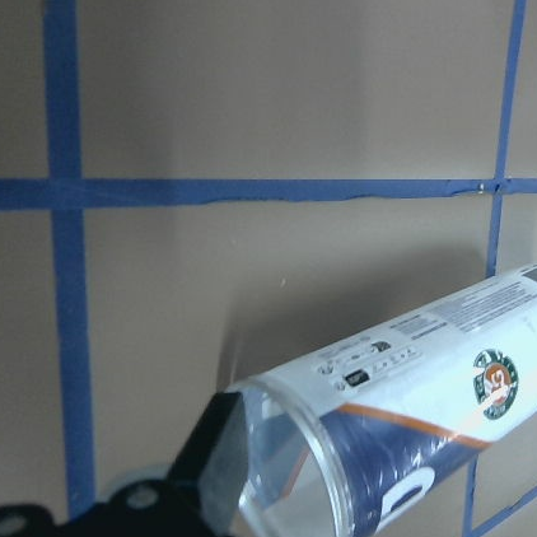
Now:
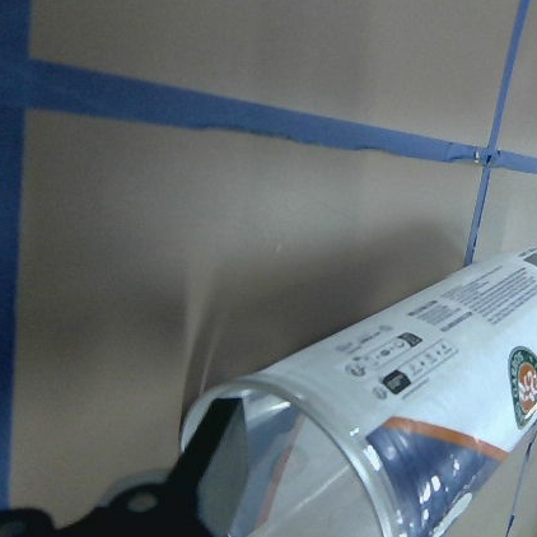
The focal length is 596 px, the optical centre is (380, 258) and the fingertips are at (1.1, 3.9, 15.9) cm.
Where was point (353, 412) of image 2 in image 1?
[313, 400]
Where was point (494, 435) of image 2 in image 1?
[452, 422]
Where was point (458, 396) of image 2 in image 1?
[413, 389]
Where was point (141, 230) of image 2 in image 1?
[171, 278]
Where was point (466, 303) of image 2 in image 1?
[445, 315]
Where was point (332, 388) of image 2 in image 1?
[303, 383]
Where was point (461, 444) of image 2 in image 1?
[411, 427]
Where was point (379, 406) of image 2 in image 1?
[336, 396]
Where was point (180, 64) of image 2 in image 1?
[186, 163]
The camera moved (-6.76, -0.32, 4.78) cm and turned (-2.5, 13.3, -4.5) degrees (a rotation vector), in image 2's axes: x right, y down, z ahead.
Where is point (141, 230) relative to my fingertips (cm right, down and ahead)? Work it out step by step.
In image 1: (171, 278)
Lens distortion: small
Without the rotation = (171, 278) rotated by (2.5, -13.3, 4.5) degrees = (-1, 228)
Disparity in x = -1 - 141 = -142 px
Pixels from centre = -1 - 380 = -381 px
Depth = (focal length * move right - pixels from centre * move ahead) / disparity = (596 * (-6.76) - (-381) * 4.78) / (-142) = (-4028.96 - (-1821.18)) / (-142) = -2207.78 / (-142) = 15.5 cm
Right of the camera = (x - centre x) * depth / focal length = (141 - 380) * 15.5 / 596 = -6.2 cm
Down from the camera = (y - centre y) * depth / focal length = (230 - 258) * 15.5 / 596 = -0.7 cm
From the fingertips = (right, down, depth) - fingertips = (-6.2, -0.7, 15.5) - (1.1, 3.9, 15.9) = (-7.3, -4.6, -0.4) cm
Would the fingertips close on that exact spot? no
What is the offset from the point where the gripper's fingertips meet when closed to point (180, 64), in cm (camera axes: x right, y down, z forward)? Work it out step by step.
In image 1: (186, 163)
Lens distortion: small
Without the rotation = (186, 163) rotated by (2.5, -13.3, 4.5) degrees = (25, 101)
Disparity in x = 25 - 180 = -155 px
Pixels from centre = 25 - 380 = -355 px
Depth = (focal length * move right - pixels from centre * move ahead) / disparity = (596 * (-6.76) - (-355) * 4.78) / (-155) = (-4028.96 - (-1696.9)) / (-155) = -2332.06 / (-155) = 15.0 cm
Right of the camera = (x - centre x) * depth / focal length = (180 - 380) * 15.0 / 596 = -5.0 cm
Down from the camera = (y - centre y) * depth / focal length = (64 - 258) * 15.0 / 596 = -4.9 cm
From the fingertips = (right, down, depth) - fingertips = (-5.0, -4.9, 15.0) - (1.1, 3.9, 15.9) = (-6.1, -8.8, -0.9) cm
Would the fingertips close on that exact spot? no
